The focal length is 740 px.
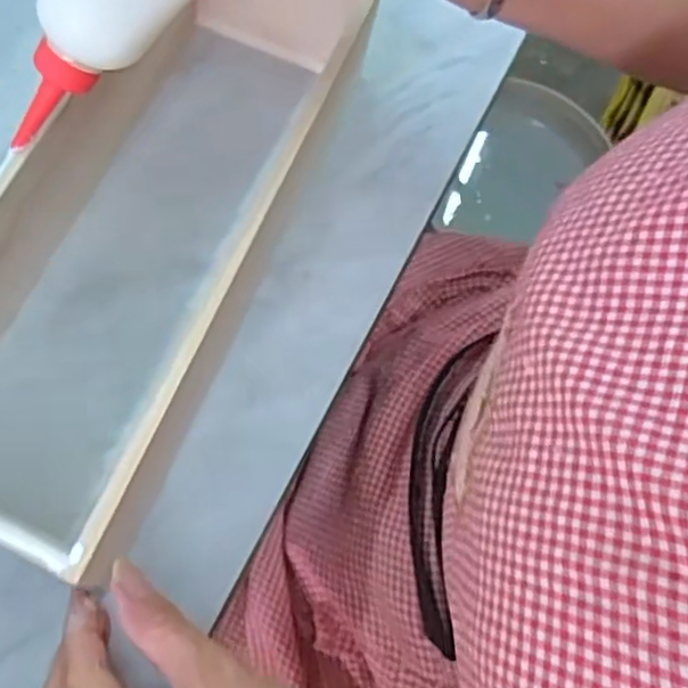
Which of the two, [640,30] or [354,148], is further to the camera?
[354,148]

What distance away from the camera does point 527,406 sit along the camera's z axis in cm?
23.4

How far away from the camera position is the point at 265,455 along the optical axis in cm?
39.9

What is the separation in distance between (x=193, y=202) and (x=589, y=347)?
279 millimetres

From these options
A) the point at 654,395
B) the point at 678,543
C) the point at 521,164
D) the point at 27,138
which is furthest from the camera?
the point at 521,164

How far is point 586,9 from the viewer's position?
0.339m

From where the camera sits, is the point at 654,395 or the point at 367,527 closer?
the point at 654,395

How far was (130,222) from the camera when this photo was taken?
0.421 metres

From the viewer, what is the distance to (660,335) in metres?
0.212

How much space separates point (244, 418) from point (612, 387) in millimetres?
229

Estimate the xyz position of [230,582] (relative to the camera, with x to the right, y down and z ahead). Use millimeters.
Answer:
(-58, 116, 381)

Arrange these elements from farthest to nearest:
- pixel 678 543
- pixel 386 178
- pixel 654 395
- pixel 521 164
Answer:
1. pixel 521 164
2. pixel 386 178
3. pixel 654 395
4. pixel 678 543

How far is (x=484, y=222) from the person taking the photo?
881 millimetres

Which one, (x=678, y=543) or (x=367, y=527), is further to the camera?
(x=367, y=527)

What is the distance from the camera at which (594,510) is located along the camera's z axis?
20.2cm

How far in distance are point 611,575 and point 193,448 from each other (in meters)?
0.246

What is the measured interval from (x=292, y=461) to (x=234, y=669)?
0.388 ft

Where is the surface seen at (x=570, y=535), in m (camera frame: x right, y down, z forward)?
(0.057, 0.048, 0.205)

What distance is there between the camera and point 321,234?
439 mm

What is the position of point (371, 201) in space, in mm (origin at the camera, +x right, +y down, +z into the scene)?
(16, -89, 450)

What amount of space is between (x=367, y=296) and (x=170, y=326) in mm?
115

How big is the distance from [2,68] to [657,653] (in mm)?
461

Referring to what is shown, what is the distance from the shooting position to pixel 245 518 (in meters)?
0.391
